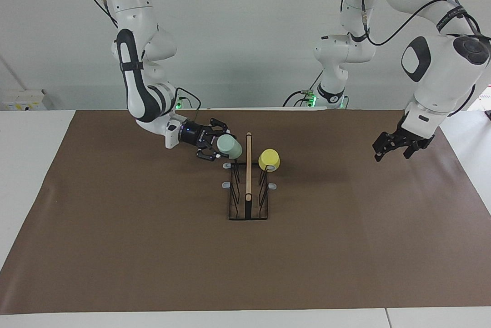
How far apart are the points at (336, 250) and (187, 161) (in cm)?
62.2
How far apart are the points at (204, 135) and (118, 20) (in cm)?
40.4
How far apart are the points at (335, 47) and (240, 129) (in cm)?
50.1
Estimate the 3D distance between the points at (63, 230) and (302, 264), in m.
0.772
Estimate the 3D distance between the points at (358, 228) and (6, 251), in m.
1.119
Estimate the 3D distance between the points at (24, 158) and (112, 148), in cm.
32.6
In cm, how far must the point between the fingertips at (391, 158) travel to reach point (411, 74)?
25.8
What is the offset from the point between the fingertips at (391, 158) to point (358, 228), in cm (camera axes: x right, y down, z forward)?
-4.7, 23.1, 12.2
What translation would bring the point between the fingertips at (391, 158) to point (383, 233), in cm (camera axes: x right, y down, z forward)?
3.4, 24.4, 11.5
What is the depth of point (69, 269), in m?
0.839
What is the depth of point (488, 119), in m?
1.258
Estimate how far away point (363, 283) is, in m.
0.830
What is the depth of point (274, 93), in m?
1.968
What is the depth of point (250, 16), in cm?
153.5
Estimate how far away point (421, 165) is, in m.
1.089
